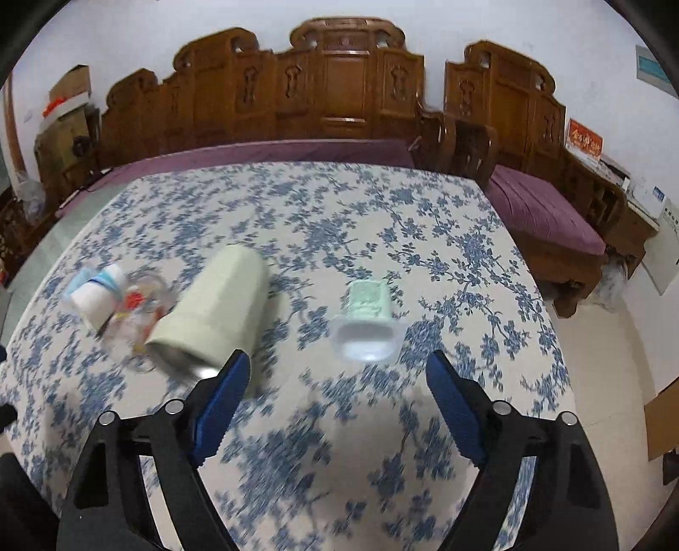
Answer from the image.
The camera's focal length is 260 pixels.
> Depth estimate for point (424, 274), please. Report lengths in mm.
320mm or so.
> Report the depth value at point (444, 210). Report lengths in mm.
432mm, roughly.
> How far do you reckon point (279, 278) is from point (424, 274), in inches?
Close to 7.2in.
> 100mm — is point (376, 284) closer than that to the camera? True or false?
false
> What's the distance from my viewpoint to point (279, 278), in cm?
Around 31.3cm.
